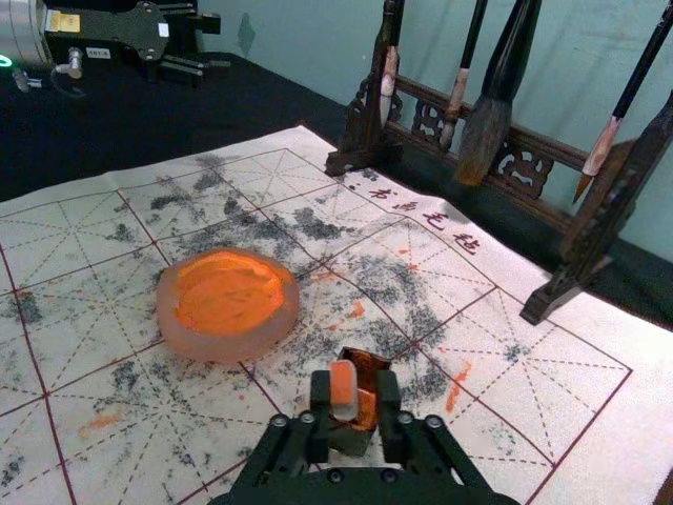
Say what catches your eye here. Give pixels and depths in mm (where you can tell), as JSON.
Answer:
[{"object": "brown holder", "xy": [371, 371]}, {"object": "orange-ended block", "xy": [343, 391], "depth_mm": 152}]

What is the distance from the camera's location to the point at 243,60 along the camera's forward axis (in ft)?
2.593

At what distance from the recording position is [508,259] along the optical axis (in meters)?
0.350

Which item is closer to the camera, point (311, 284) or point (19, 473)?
point (19, 473)

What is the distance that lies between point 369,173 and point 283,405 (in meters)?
0.297

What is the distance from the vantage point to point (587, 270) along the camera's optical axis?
0.302 metres

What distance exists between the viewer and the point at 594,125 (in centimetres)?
37.8

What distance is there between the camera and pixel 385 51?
0.382 metres

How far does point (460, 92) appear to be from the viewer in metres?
0.331

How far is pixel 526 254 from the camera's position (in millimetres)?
358

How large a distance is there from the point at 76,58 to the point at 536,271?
42.0cm

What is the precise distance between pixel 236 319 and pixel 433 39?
40.8 cm

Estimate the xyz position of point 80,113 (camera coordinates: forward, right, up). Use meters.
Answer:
(0.533, -0.329, 0.181)

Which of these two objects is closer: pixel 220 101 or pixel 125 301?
pixel 125 301

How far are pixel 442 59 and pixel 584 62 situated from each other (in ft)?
0.527

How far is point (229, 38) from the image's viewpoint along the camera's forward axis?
83.1 cm

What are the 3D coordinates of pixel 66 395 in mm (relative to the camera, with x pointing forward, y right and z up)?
(230, -150, -80)

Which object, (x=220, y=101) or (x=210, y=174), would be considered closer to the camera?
(x=210, y=174)
